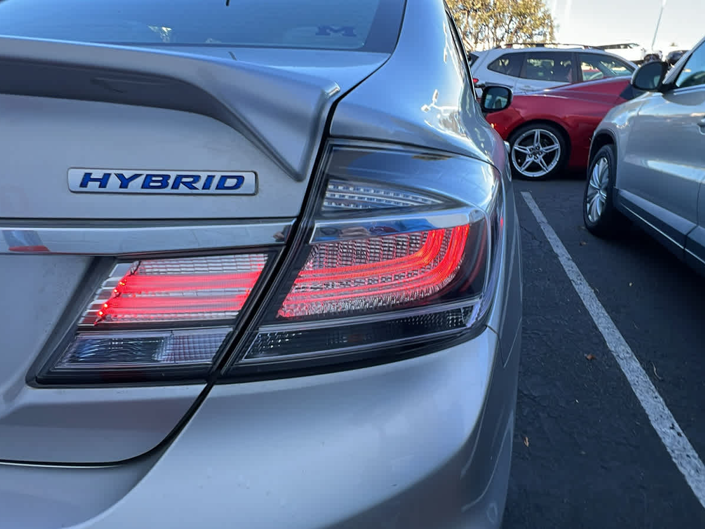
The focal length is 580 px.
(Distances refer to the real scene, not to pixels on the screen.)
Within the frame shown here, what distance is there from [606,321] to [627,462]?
1.27 metres

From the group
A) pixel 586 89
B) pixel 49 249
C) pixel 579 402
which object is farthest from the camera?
pixel 586 89

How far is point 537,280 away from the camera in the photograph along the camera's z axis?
382 centimetres

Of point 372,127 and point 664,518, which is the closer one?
point 372,127

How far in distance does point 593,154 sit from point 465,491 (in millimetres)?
4510

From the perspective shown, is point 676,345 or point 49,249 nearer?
point 49,249

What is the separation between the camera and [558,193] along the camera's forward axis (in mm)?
6475

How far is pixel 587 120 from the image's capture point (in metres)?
7.04

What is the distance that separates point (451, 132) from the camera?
3.75 ft

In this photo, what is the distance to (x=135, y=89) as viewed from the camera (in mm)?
821

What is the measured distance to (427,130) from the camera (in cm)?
104

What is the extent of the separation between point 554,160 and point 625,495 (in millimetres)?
5880

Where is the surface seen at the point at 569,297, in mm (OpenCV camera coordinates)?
(1353, 206, 3540)

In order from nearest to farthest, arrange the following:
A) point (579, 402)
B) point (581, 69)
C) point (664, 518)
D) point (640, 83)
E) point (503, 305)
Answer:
point (503, 305), point (664, 518), point (579, 402), point (640, 83), point (581, 69)

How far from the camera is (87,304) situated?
856mm

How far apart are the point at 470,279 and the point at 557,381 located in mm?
1862

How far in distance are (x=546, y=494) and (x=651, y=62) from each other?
301cm

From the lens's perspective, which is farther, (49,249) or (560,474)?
(560,474)

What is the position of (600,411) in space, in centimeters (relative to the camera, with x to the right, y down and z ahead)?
(105, 62, 239)

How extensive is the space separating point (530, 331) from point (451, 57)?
1.83m

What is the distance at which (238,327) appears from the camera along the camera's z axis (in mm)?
877

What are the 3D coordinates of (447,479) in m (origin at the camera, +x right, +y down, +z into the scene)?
(0.15, 0.34, 0.89)

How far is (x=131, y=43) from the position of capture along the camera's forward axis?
150cm
